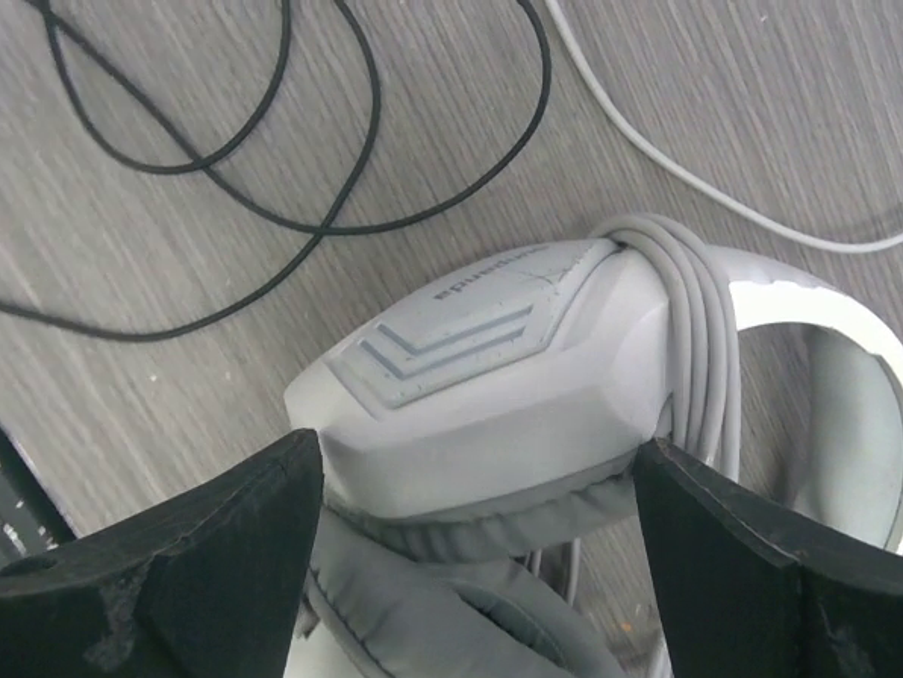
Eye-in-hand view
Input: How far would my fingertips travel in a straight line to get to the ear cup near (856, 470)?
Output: 144 millimetres
